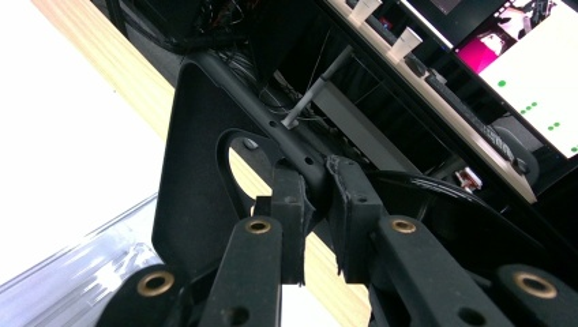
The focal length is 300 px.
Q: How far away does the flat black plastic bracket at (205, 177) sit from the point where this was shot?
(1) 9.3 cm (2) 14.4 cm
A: 2
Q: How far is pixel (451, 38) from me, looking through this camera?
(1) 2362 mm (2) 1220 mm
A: 2
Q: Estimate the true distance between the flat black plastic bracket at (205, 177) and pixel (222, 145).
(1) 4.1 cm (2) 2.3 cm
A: 2
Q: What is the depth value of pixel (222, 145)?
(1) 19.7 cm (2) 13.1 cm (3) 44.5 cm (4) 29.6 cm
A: 2
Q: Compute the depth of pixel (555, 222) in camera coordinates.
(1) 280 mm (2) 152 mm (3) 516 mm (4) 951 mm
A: 4
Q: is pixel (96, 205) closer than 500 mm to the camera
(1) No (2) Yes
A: 2
